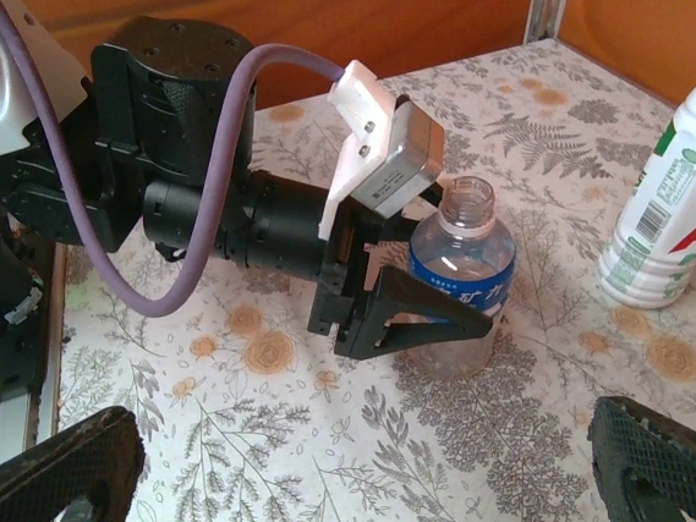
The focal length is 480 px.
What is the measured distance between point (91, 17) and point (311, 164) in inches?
12.42

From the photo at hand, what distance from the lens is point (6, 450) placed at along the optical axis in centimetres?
33.4

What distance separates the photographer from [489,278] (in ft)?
0.863

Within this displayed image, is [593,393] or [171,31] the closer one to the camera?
[171,31]

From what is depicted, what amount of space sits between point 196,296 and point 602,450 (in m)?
0.380

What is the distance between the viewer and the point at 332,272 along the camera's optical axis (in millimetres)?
237

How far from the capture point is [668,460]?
0.231ft

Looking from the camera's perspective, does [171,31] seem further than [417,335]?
No

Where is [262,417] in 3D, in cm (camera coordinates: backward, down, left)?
(-33.9, 11.2, 6.1)

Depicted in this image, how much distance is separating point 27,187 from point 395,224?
0.212 m

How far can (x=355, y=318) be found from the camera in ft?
0.823

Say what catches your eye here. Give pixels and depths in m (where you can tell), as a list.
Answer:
- white bottle (678,187): 0.296 m
- clear bottle (462,256)

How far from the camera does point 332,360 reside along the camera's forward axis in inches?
14.45

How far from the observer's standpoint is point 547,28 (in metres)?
0.773

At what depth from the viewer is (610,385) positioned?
1.094 ft

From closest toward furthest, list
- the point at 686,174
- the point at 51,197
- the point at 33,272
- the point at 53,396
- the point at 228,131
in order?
the point at 228,131 → the point at 51,197 → the point at 686,174 → the point at 53,396 → the point at 33,272

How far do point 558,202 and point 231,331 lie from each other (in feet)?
1.104

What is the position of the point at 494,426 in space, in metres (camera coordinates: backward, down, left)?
(-0.320, 0.112, -0.100)
